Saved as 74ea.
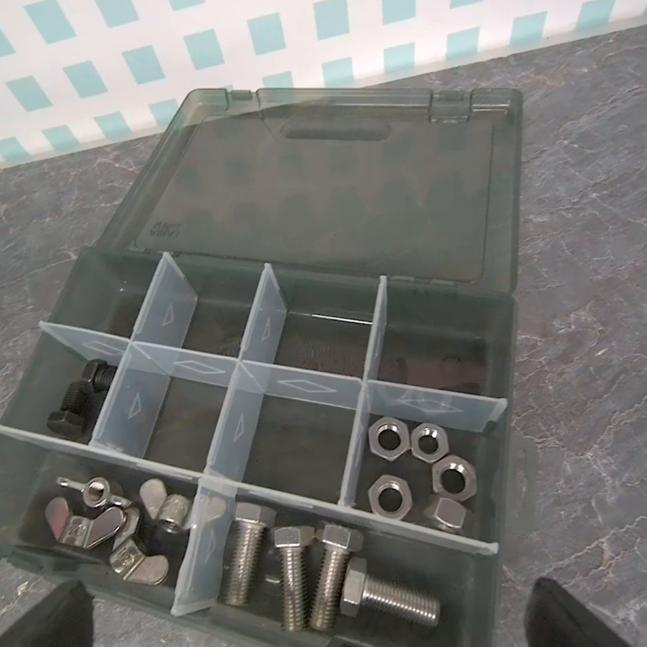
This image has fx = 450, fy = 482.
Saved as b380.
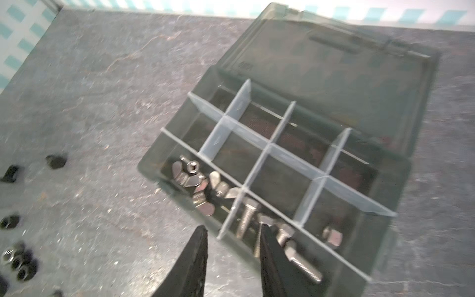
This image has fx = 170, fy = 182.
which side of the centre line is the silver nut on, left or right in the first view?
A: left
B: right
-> B
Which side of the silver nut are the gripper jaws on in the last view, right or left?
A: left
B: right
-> A
